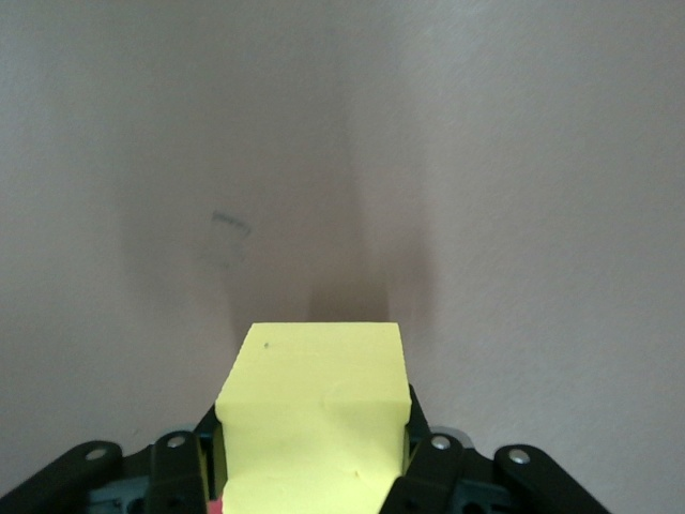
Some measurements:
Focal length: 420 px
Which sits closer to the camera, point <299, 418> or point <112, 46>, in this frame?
Looks like point <299, 418>.

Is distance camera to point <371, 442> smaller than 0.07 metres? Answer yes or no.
no

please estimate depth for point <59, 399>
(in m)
That's 0.216 metres.

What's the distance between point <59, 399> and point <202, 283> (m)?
~0.104 metres

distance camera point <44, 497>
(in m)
It's about 0.091 metres away.

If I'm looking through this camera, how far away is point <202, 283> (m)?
Its depth is about 0.201 metres.

